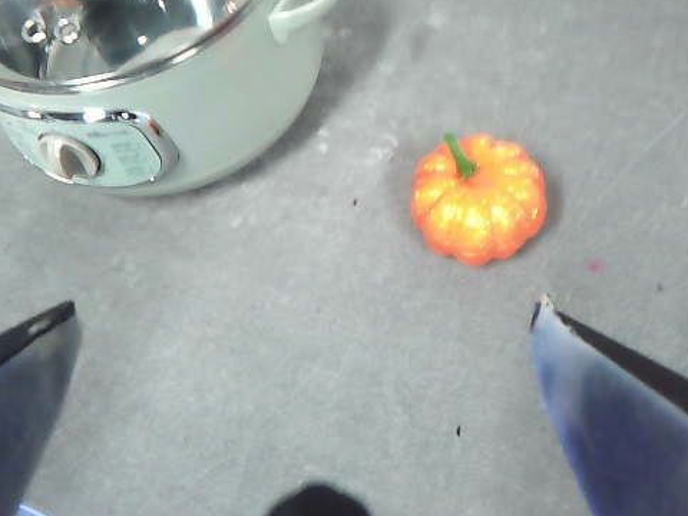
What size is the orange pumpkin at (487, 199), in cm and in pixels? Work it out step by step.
Physical size ≈ 7.8 cm
Endpoints: (412, 199), (545, 199)
Apparent size = 545 − 412 = 133 px
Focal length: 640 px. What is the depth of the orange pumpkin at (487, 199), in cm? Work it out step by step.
Distance = focal length × physical size / apparent size = 640 × 7.8 / 133 = 37.5 cm
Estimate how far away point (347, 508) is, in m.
0.35
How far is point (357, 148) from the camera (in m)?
0.48
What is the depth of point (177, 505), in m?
0.37
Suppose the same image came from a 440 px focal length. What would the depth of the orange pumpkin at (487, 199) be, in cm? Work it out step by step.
Distance = focal length × physical size / apparent size = 440 × 7.8 / 133 = 25.8 cm
